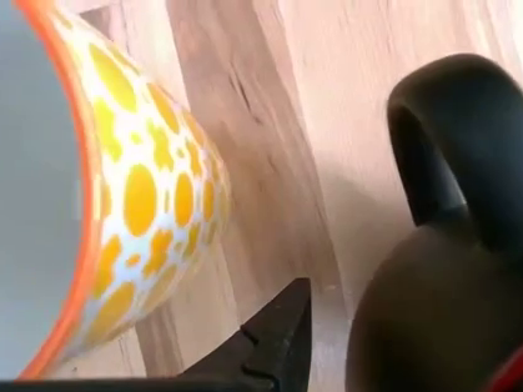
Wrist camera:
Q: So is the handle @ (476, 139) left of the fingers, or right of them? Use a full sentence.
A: To bring the tool in line with the handle @ (476, 139), nudge it right.
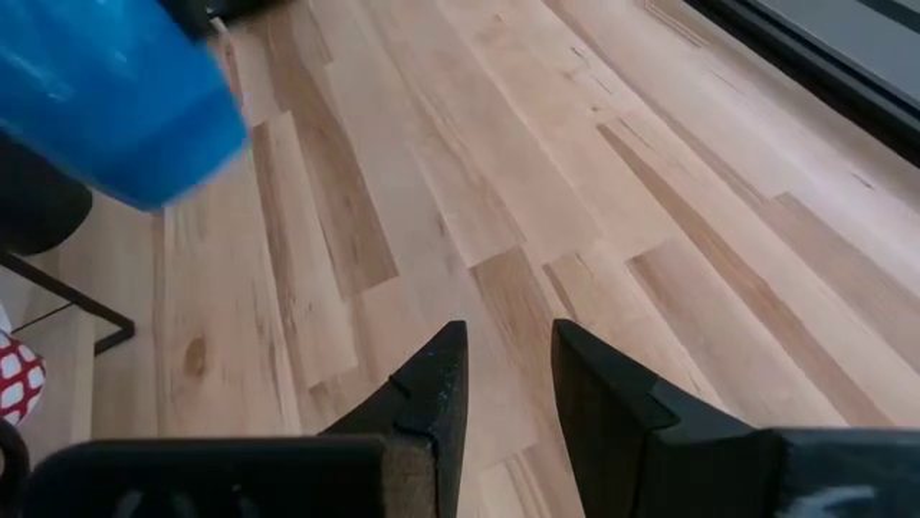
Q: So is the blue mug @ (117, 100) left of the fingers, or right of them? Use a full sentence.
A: To bring the tool in line with the blue mug @ (117, 100), nudge it left.
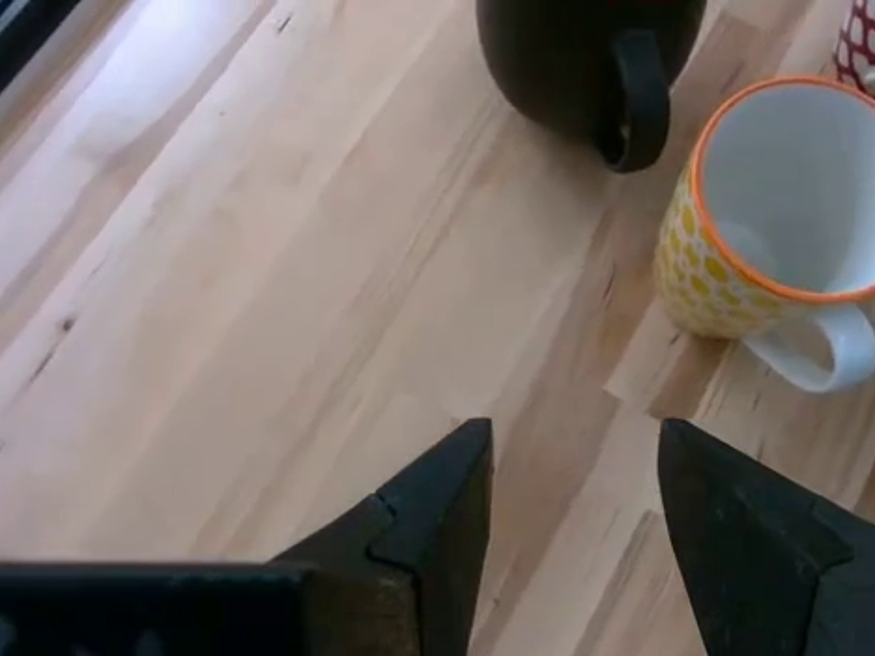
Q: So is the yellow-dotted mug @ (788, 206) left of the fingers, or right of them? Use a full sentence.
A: To bring the tool in line with the yellow-dotted mug @ (788, 206), nudge it right.
